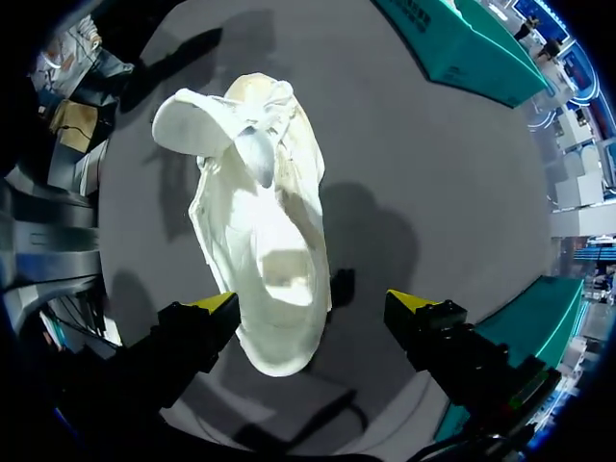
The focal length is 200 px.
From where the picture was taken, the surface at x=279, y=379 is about 20.9 cm away.
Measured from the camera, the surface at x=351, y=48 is 24.2 cm away.
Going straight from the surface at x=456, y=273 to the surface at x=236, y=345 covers 30.5 cm.
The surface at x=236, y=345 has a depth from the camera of 21.2 cm.
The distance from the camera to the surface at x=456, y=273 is 22.0 cm.
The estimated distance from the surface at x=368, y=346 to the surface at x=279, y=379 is 12.6 cm.
